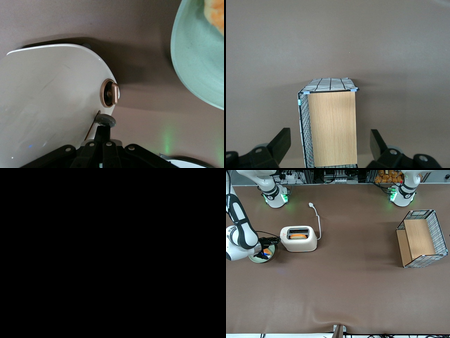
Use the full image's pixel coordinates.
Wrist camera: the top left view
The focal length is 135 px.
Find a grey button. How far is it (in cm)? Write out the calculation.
Position in the image: (106, 120)
Edges: (95, 117), (116, 122)
Size in the image = sqrt((116 - 95)^2 + (122 - 117)^2) = 22 px
True size: about 2.5 cm
Distance = focal length * true size / size in the image = 135 * 2.5 / 22 = 15.3 cm
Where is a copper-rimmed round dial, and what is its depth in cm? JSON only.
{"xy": [110, 92], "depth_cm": 18.3}
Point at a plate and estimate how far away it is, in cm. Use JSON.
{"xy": [196, 62], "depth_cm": 14.3}
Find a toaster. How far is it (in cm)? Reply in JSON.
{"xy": [52, 101], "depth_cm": 12.9}
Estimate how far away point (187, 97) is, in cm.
20.3
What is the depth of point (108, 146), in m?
0.10
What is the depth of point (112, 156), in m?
0.09
